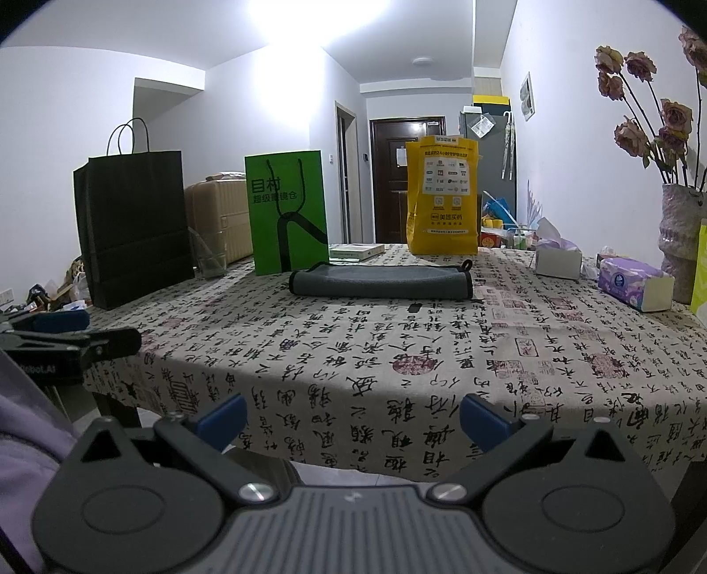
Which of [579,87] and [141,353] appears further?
[579,87]

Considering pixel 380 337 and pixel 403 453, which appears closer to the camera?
pixel 403 453

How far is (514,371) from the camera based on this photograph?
28.4 cm

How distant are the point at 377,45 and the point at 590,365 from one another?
4073 millimetres

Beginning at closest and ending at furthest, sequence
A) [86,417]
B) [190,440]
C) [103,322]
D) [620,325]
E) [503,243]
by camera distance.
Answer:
[190,440] < [620,325] < [103,322] < [86,417] < [503,243]

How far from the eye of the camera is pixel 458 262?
74.2 cm

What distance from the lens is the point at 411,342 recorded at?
1.176ft

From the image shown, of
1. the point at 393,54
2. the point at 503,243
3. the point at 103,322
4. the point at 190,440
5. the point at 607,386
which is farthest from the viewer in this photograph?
the point at 393,54

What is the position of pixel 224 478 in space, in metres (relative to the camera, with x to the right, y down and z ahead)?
(-0.027, 0.034, 0.059)

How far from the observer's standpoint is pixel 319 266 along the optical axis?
2.161 ft

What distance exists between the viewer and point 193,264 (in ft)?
2.439

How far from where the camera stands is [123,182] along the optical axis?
51.8 centimetres

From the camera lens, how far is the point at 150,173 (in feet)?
1.886

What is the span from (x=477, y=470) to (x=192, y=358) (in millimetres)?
356

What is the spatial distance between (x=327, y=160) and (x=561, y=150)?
2.577 meters

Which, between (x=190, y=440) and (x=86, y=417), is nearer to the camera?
(x=190, y=440)

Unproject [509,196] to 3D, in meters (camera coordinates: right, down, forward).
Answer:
(1.570, -1.239, 2.926)

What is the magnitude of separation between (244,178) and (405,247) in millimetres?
528

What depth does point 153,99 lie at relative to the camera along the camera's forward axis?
2826 mm

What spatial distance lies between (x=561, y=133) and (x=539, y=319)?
164.2cm

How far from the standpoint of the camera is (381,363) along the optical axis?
32.1cm

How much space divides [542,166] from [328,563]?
2475 mm

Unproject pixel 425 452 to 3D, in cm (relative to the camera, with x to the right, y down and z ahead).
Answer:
(6.1, 11.9, 26.7)
